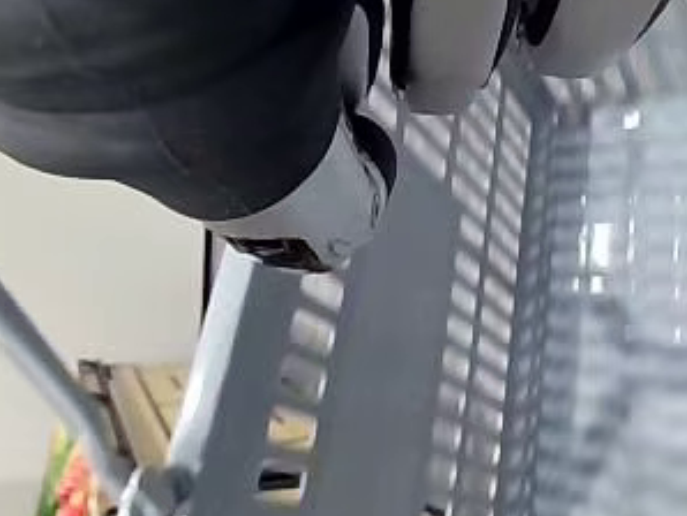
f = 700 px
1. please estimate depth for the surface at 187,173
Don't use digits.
seventy-five millimetres
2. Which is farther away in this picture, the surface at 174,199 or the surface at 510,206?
the surface at 510,206
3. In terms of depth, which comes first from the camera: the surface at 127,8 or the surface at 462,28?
the surface at 127,8
